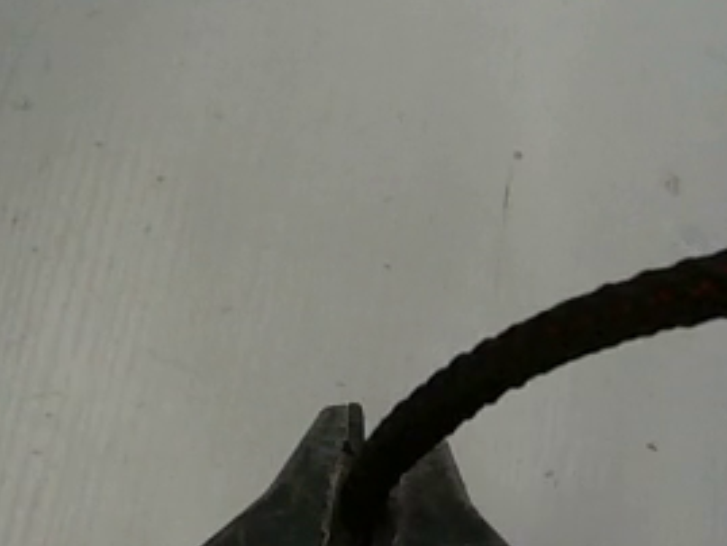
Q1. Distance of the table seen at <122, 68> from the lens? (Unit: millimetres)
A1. That's 284 mm.

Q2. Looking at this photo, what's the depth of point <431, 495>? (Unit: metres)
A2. Its depth is about 0.108 m.

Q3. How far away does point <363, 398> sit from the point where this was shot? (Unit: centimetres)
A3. It's roughly 26.6 cm from the lens.

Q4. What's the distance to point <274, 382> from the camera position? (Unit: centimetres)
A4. It's roughly 26.3 cm from the lens.

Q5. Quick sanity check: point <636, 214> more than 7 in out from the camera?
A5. yes

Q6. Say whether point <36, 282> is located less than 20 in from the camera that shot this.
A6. yes

